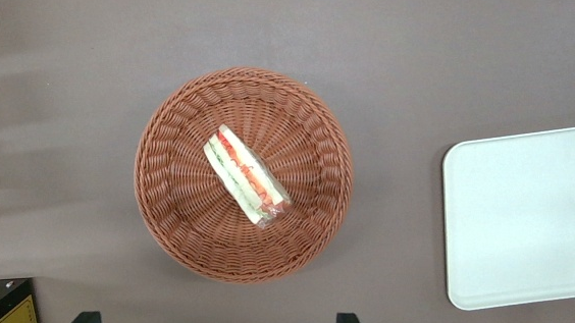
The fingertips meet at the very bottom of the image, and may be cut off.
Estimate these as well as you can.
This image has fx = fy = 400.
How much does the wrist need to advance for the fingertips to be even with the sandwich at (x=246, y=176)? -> approx. 32.3 cm
